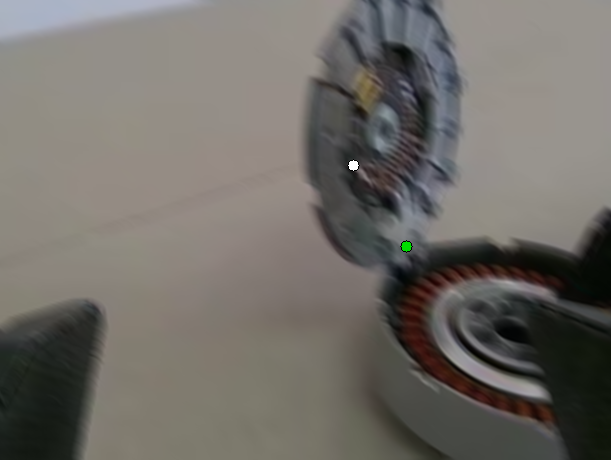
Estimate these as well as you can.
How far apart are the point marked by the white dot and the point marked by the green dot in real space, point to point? 1.6 inches
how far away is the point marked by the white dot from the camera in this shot 7.5 inches
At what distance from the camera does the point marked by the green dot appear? 8.5 inches
